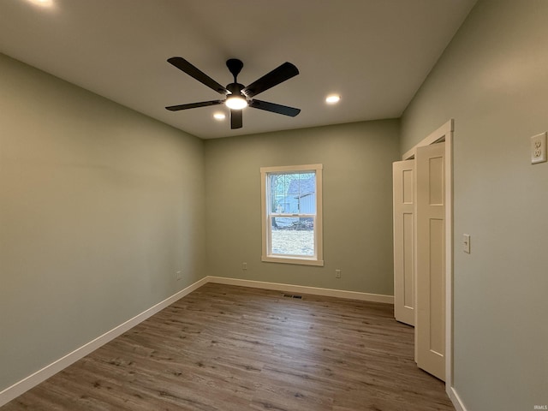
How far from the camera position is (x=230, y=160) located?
4.11 metres

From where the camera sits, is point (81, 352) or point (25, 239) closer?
point (25, 239)

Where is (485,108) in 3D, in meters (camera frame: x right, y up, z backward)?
(1.21, 0.55, -1.29)

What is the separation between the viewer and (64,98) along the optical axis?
213cm

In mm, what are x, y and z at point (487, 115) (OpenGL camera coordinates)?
(1199, 507, -1271)

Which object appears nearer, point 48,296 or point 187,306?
point 48,296

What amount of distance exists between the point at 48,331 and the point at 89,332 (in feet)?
1.29

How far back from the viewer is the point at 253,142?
3963mm

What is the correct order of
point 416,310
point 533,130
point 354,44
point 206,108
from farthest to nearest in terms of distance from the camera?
point 206,108
point 416,310
point 354,44
point 533,130

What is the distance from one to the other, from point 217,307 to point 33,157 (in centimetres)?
261

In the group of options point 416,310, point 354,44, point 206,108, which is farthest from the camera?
point 206,108

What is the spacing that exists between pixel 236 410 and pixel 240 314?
4.67ft

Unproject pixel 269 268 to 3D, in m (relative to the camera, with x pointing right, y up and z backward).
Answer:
(-0.08, -1.10, -3.96)

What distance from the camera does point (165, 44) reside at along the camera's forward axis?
168 cm

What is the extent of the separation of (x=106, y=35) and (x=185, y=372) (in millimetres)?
2750

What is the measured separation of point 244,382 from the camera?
1902 millimetres

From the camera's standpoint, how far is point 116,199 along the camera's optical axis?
2.64 meters

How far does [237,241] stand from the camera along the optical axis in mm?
4125

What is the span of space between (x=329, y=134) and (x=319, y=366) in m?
3.03

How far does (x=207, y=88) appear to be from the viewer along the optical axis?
231 cm

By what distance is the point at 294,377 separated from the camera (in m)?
1.96

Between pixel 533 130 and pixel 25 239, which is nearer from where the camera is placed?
pixel 533 130

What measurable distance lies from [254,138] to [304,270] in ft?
7.90
